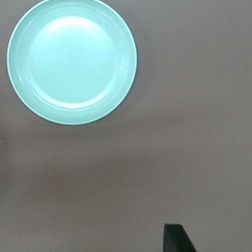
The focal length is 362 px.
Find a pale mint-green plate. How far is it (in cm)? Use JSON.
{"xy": [72, 59], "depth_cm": 56.7}
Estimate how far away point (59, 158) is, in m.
0.597
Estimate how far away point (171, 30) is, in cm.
56.2
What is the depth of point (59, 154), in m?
0.596
